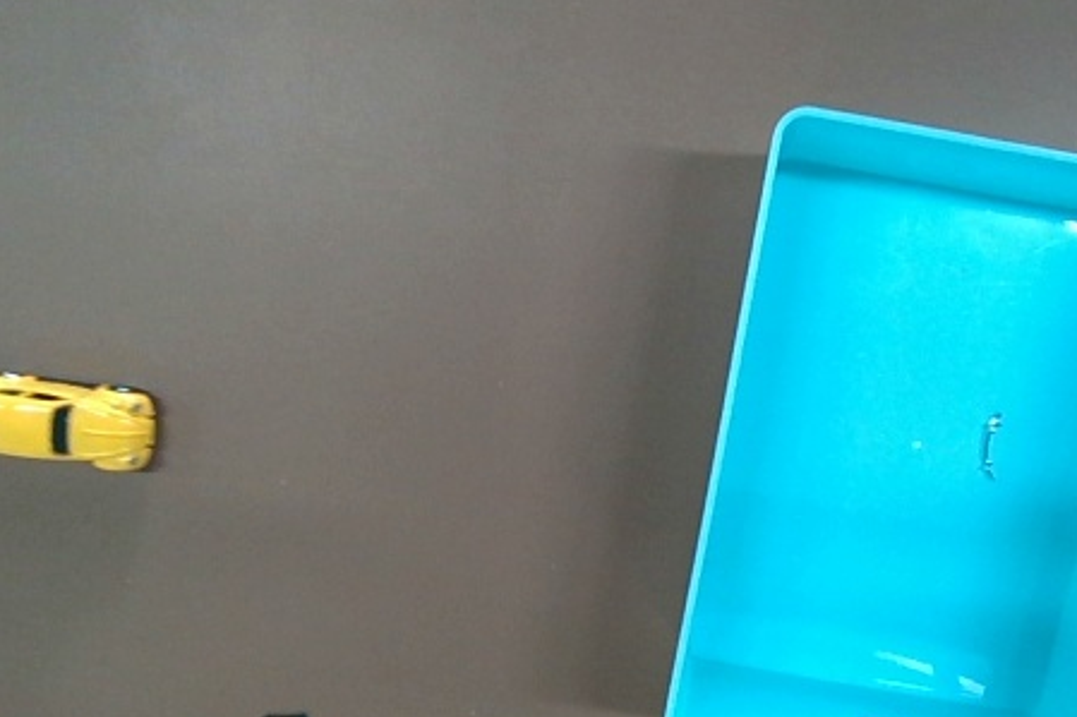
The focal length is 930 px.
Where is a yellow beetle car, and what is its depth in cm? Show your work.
Location: (37, 418)
Opposite edges: (53, 458), (63, 382)
Apparent span = √((63 − 53)² + (458 − 382)²) = 77 px
Physical span ≈ 4.4 cm
Distance from the camera = focal length × physical span / apparent span = 930 × 4.4 / 77 = 53.1 cm
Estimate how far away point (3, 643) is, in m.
0.572
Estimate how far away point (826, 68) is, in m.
0.512
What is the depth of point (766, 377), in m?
0.538
